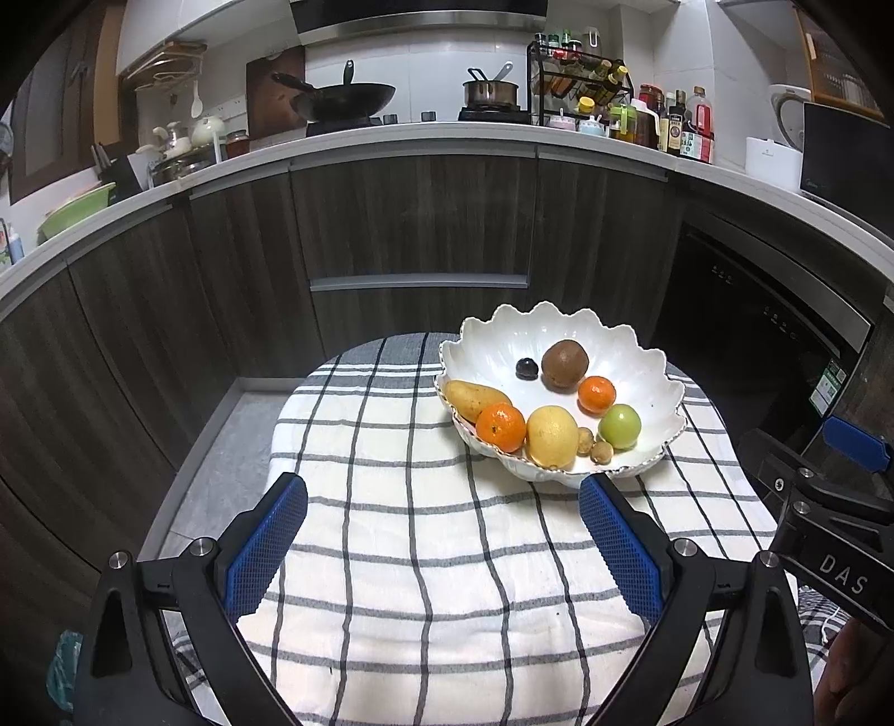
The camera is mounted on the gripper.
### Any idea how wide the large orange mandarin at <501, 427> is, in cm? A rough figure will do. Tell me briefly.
The width of the large orange mandarin at <501, 427> is 5cm.

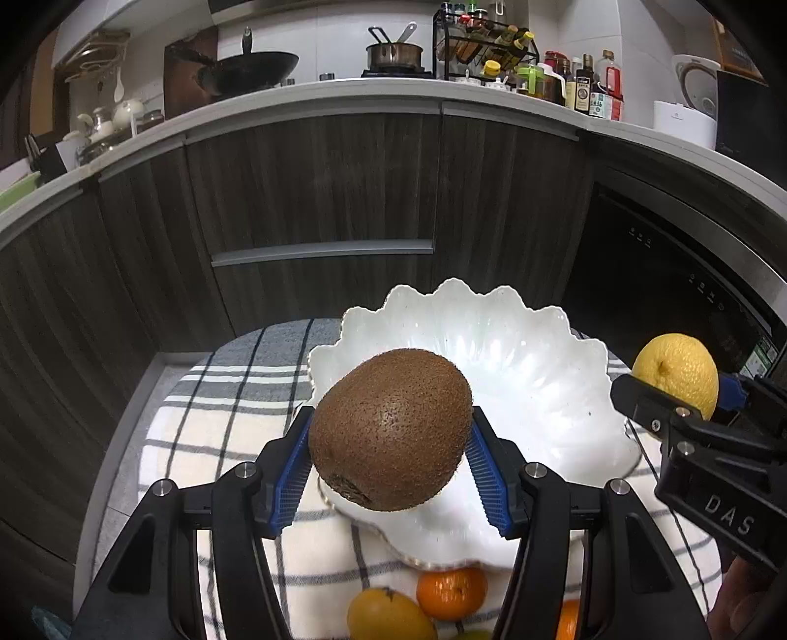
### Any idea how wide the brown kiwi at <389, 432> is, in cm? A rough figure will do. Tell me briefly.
The width of the brown kiwi at <389, 432> is 5cm.

